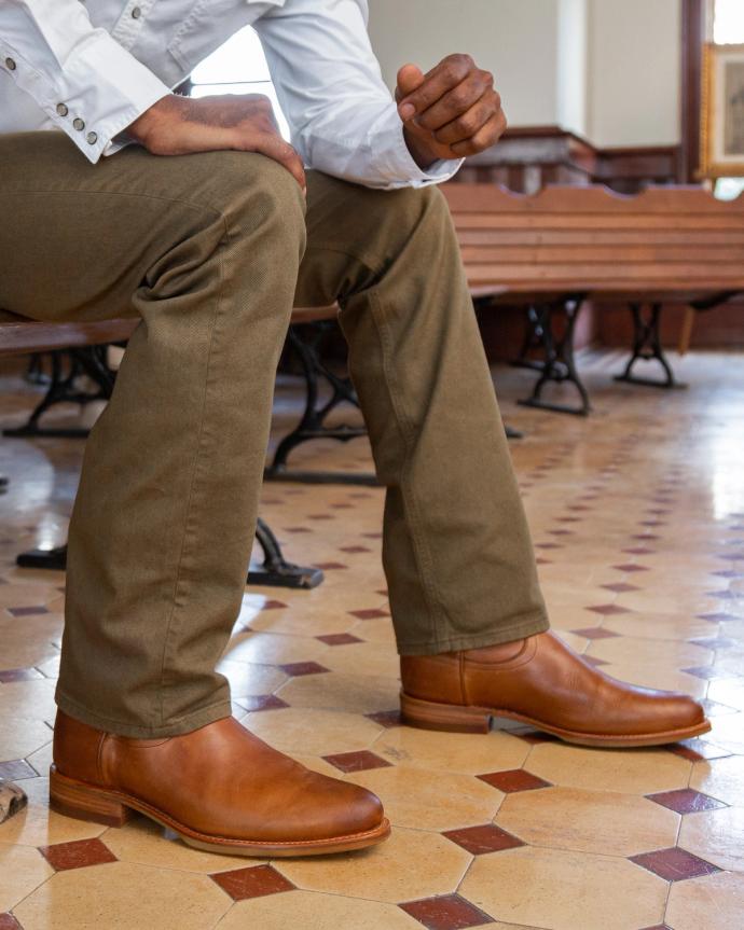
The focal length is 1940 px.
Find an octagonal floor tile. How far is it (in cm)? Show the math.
Pixel: (384, 869)
Edges: (274, 866), (470, 860)
Span in pixels = sqrt((470 - 274)^2 + (866 - 860)^2) = 196 px
Real span ≈ 16.3 cm
Distance = focal length * real span / span in pixels = 1940 * 16.3 / 196 = 161.3 cm
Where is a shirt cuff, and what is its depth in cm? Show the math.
Pixel: (412, 169)
Edges: (387, 154), (453, 177)
Span in pixels = sqrt((453 - 387)^2 + (177 - 154)^2) = 70 px
Real span ≈ 6.5 cm
Distance = focal length * real span / span in pixels = 1940 * 6.5 / 70 = 180.1 cm
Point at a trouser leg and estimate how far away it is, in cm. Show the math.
Pixel: (426, 415)
Edges: (361, 189), (484, 644)
Span in pixels = sqrt((484 - 361)^2 + (644 - 189)^2) = 471 px
Real span ≈ 45.5 cm
Distance = focal length * real span / span in pixels = 1940 * 45.5 / 471 = 187.4 cm
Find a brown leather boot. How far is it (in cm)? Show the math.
Pixel: (211, 792)
Edges: (56, 760), (389, 824)
Span in pixels = sqrt((389 - 56)^2 + (824 - 760)^2) = 339 px
Real span ≈ 28.5 cm
Distance = focal length * real span / span in pixels = 1940 * 28.5 / 339 = 163.1 cm
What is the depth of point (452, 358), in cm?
185.9
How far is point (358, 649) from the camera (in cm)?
229.2
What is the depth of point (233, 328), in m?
1.604
